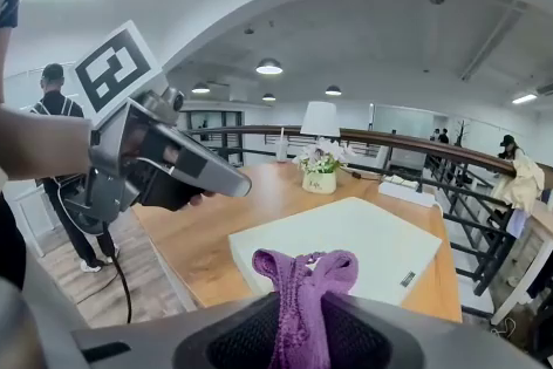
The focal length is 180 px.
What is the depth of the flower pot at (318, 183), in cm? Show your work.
Actual size ≈ 12.2 cm
Edges: (302, 183), (335, 183)
Size in the image = 335 - 302 = 33 px
Depth = focal length · actual size / size in the image = 180 · 12.2 / 33 = 66.5 cm
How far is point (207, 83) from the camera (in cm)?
476.5
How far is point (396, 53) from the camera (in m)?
3.41
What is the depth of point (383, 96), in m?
4.80
